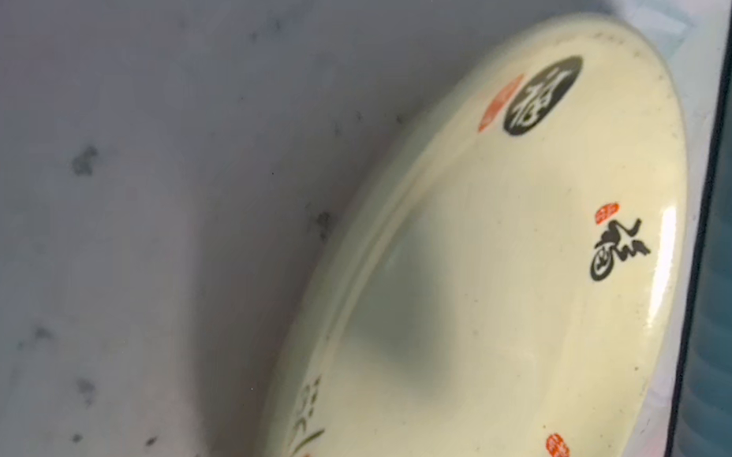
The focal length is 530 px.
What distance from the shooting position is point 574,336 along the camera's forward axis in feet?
0.51

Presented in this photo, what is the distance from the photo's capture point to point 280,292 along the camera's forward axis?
0.268 feet

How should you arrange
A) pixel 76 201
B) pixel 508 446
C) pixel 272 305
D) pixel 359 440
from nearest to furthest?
pixel 76 201
pixel 272 305
pixel 359 440
pixel 508 446

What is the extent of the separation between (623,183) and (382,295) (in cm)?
8.1

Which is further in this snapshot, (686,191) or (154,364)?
(686,191)

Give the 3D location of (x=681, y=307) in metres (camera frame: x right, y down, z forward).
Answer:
(0.139, 0.034, 0.229)

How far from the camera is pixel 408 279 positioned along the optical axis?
0.321ft

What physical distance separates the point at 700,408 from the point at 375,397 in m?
0.22

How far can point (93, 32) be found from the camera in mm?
59

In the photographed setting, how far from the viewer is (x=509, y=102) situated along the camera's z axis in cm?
9.3

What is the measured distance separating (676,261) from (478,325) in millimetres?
82

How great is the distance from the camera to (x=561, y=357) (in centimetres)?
15.4

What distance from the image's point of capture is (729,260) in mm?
207

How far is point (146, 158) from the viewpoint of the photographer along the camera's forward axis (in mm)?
65

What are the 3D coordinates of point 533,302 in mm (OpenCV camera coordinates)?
(43, 19, 135)

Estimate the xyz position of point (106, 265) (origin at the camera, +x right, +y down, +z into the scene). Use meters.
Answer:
(-0.031, 0.005, 0.064)

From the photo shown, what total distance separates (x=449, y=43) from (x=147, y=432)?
7.5 cm

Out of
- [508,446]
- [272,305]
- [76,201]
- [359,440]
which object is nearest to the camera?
[76,201]

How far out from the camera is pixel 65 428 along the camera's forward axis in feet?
0.21

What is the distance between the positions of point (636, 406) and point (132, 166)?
0.17 metres

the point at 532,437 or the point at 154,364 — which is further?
the point at 532,437

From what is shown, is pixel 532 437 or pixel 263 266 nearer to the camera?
pixel 263 266

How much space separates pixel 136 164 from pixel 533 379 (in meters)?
0.12
